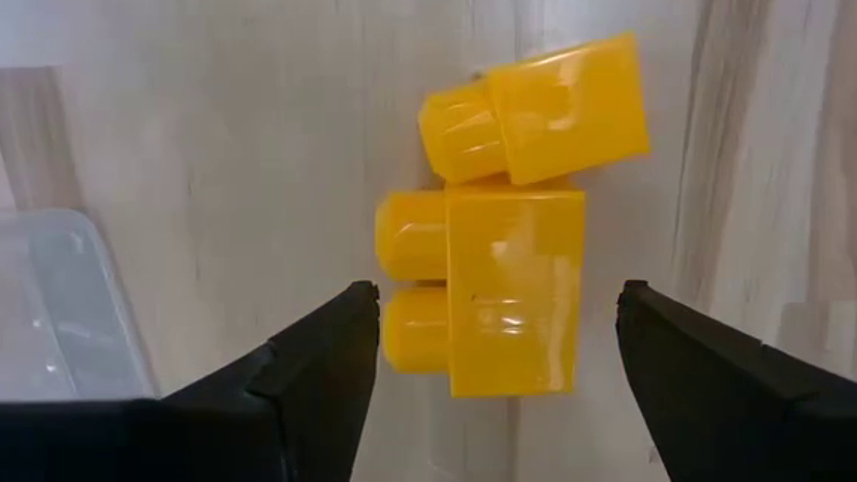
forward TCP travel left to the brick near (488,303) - 2.5 centimeters.
